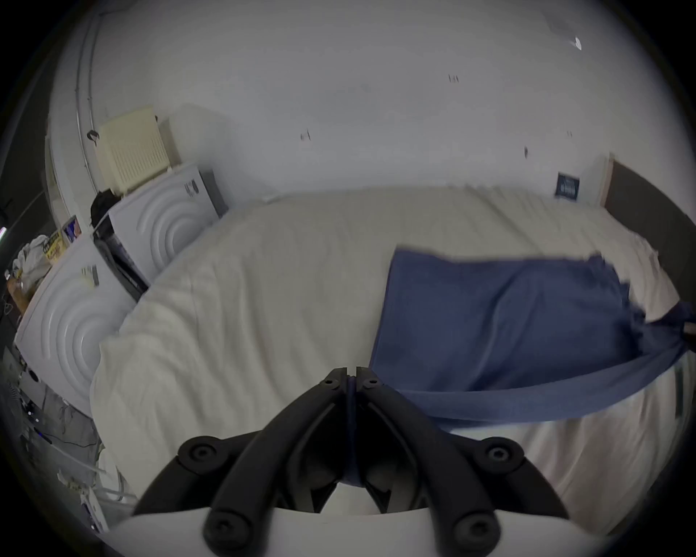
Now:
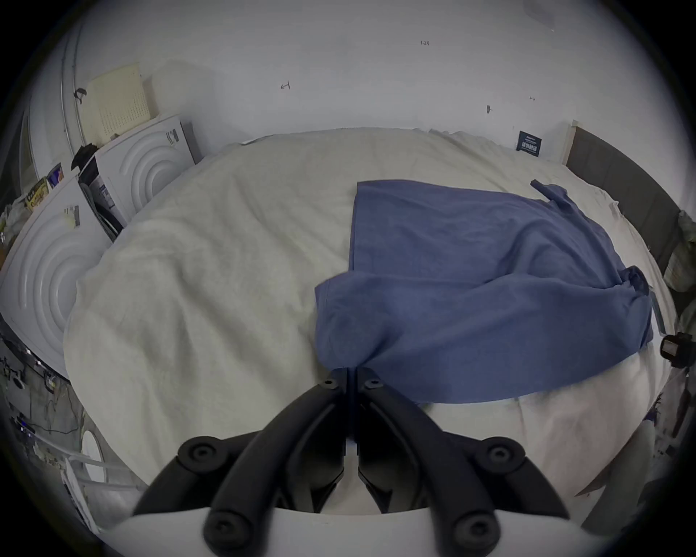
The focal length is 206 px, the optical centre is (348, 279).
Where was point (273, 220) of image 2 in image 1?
[283, 374]
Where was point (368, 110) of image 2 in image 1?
[395, 162]
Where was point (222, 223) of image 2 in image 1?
[232, 357]
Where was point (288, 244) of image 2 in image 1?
hidden
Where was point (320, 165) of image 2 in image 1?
[339, 270]
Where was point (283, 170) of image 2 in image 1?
[297, 274]
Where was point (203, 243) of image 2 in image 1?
[216, 381]
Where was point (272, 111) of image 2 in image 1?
[292, 164]
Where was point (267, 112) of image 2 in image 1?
[288, 165]
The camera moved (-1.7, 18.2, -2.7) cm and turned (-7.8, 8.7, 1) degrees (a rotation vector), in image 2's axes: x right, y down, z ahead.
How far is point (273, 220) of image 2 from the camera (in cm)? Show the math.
Match in image 1: (283, 374)
Lens distortion: too large to triangulate
Depth: about 28.0 cm
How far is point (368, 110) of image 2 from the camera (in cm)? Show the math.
Match in image 1: (395, 162)
Lens distortion: too large to triangulate
Depth: about 74.8 cm
